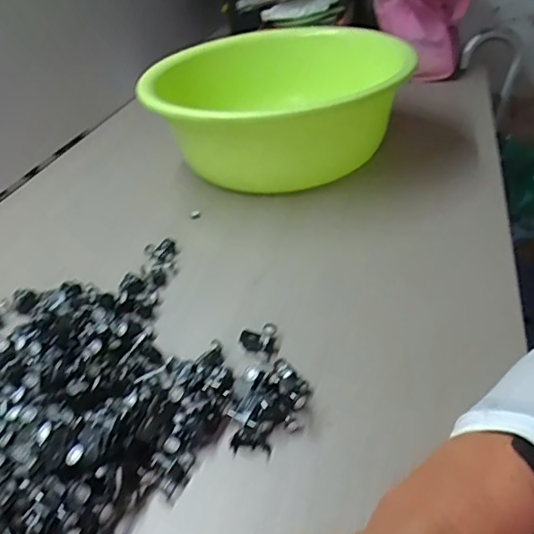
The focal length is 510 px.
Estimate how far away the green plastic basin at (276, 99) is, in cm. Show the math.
Edges: (135, 90), (416, 69)
Physical span ≈ 36.2 cm
Span in pixels = √((416 - 135)² + (90 - 69)²) = 282 px
Distance from the camera = focal length × physical span / span in pixels = 510 × 36.2 / 282 = 65.5 cm
